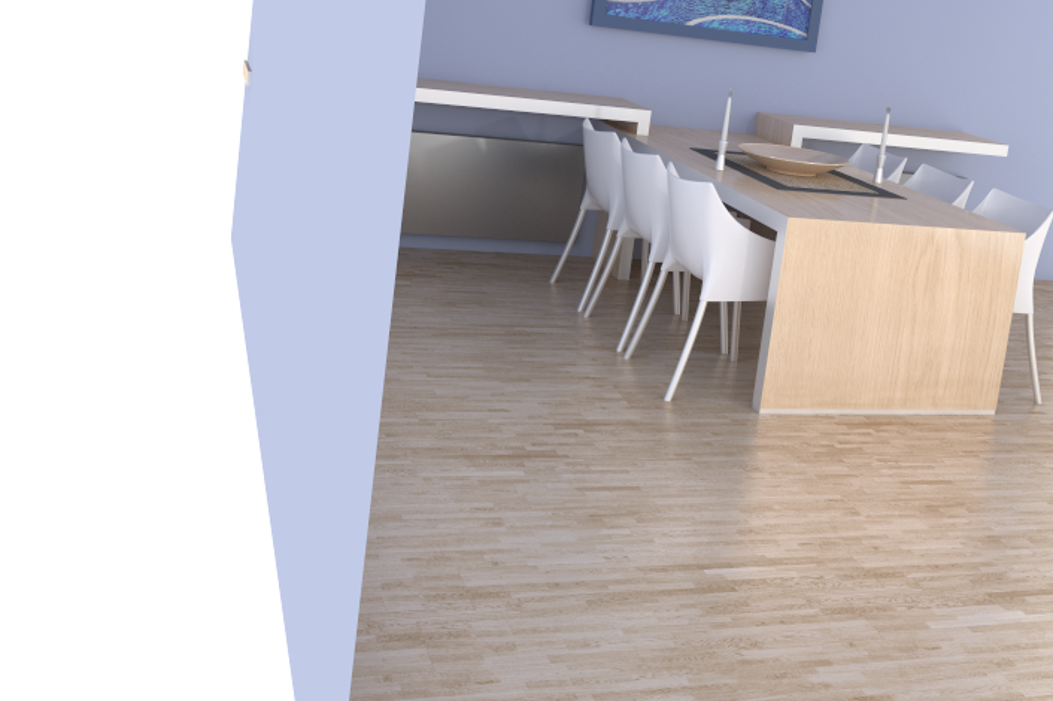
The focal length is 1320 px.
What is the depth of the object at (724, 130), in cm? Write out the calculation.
Endpoints: (730, 92), (720, 171)
Actual size ≈ 33.1 cm
Size in the image = √((730 - 720)² + (171 - 92)²) = 80 px
Distance = focal length × actual size / size in the image = 1320 × 33.1 / 80 = 546.1 cm
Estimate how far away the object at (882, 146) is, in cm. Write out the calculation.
Endpoints: (886, 107), (878, 184)
Actual size ≈ 33.9 cm
Size in the image = √((886 - 878)² + (184 - 107)²) = 77 px
Distance = focal length × actual size / size in the image = 1320 × 33.9 / 77 = 581.1 cm
